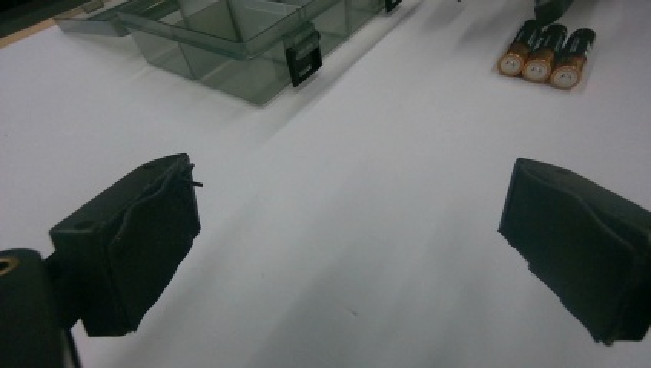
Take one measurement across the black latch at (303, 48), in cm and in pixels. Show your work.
Physical size ~ 3.0 cm
Edges: (301, 28), (306, 77)
Size in the image = sqrt((306 - 301)**2 + (77 - 28)**2) = 49 px
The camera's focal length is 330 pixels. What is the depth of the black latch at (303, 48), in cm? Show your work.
Distance from the camera = focal length * physical size / size in the image = 330 * 3.0 / 49 = 20.2 cm
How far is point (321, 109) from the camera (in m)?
0.20
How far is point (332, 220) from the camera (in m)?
0.15
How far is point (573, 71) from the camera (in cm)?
18.0
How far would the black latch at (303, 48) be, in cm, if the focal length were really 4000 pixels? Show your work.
Distance from the camera = focal length * physical size / size in the image = 4000 * 3.0 / 49 = 244.9 cm
